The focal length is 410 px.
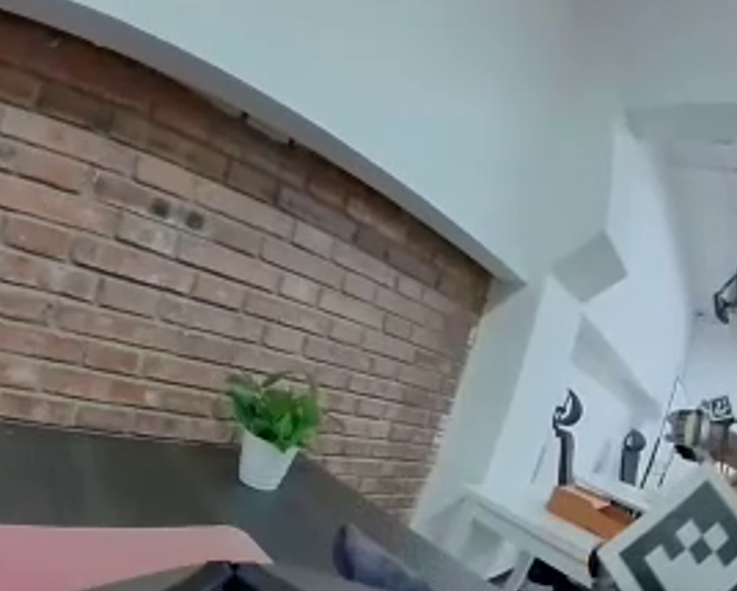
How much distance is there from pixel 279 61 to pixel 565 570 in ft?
4.340

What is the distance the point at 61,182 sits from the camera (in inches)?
22.27

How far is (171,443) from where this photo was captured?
0.724 meters

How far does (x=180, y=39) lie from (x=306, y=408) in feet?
2.148

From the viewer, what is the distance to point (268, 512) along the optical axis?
59.6 centimetres

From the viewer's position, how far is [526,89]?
131.5 cm

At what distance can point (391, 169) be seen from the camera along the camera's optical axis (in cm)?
91.4

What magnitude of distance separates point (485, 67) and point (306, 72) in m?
0.635

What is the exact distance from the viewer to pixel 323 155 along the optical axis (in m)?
0.883

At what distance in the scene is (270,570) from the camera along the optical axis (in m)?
0.089

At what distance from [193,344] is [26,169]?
452 mm

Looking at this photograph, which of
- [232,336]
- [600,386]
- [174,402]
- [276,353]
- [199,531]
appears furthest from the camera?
[600,386]

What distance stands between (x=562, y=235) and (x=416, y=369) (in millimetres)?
661

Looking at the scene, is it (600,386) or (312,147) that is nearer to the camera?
(312,147)

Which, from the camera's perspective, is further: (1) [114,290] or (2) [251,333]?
(2) [251,333]

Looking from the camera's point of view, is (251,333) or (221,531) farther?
(251,333)

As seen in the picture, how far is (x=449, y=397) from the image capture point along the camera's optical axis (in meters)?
1.450

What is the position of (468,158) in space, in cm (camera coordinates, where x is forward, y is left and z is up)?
(111.3, -26.4, 35.2)

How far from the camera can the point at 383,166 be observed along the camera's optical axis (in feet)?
2.940

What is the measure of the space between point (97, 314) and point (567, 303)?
1534 millimetres

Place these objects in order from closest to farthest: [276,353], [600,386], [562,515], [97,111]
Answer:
[97,111], [276,353], [562,515], [600,386]

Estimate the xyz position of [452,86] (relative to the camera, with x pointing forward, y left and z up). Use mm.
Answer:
(1046, -225, 515)

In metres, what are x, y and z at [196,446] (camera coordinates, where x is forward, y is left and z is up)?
(0.757, 0.341, -0.309)
